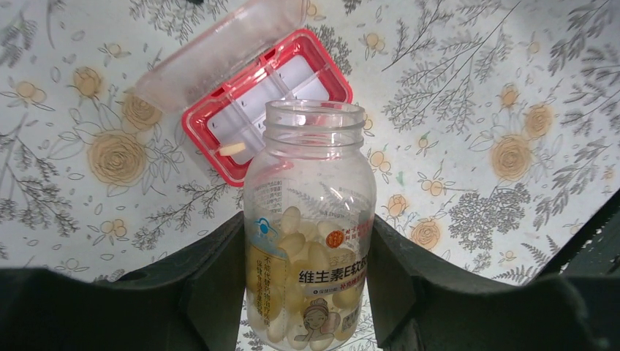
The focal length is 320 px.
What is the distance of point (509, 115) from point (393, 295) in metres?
0.257

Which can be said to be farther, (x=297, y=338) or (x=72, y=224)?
(x=72, y=224)

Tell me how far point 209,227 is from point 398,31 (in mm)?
217

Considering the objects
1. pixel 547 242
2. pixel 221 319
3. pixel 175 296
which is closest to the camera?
pixel 175 296

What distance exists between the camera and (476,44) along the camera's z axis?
0.869 ft

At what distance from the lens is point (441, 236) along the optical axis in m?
0.280

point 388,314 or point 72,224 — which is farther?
point 72,224

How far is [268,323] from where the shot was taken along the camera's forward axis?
0.372ft

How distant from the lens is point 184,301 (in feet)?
0.224

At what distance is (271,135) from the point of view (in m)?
0.100

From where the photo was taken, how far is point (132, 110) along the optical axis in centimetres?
22.5

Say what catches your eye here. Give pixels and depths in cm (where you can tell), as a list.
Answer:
- pink compartment box [220, 171]: 22.3 cm
- clear yellowish bottle [311, 183]

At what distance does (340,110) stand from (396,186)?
0.603 feet

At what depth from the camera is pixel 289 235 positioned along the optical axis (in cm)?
10.1

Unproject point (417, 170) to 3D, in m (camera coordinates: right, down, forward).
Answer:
(0.090, -0.007, 0.268)

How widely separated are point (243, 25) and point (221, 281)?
0.653 feet

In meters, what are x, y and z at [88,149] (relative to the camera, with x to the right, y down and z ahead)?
(-0.160, -0.021, 0.223)

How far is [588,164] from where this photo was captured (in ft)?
0.978
